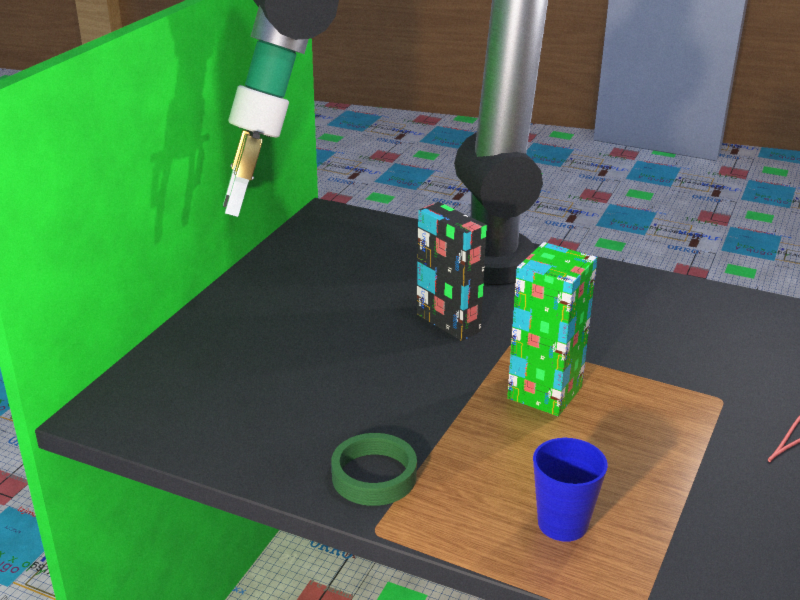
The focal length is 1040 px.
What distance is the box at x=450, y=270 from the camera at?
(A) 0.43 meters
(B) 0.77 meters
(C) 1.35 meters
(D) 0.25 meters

C

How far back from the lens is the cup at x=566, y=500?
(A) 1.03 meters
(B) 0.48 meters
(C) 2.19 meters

A

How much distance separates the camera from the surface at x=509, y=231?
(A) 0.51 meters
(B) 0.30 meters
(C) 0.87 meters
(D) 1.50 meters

D

